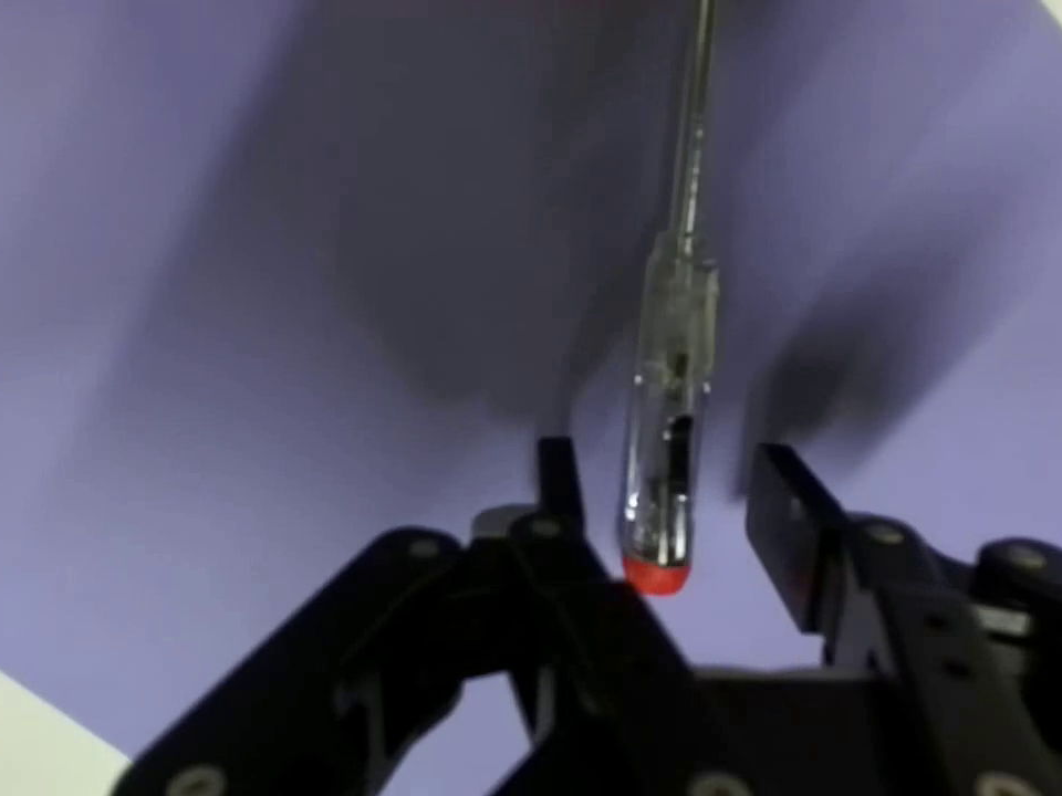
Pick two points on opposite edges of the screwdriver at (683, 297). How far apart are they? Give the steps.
Physical span ~ 1.6 cm
Opposite edges: (642, 293), (718, 302)
Span in pixels = sqrt((718 - 642)**2 + (302 - 293)**2) = 77 px
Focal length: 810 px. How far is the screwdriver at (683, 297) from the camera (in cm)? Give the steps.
Depth = focal length * physical span / span in pixels = 810 * 1.6 / 77 = 16.8 cm
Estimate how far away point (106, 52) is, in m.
0.156
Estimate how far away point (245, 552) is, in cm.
18.9
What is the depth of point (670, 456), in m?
0.170
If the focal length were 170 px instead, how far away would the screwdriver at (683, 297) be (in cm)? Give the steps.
Depth = focal length * physical span / span in pixels = 170 * 1.6 / 77 = 3.5 cm
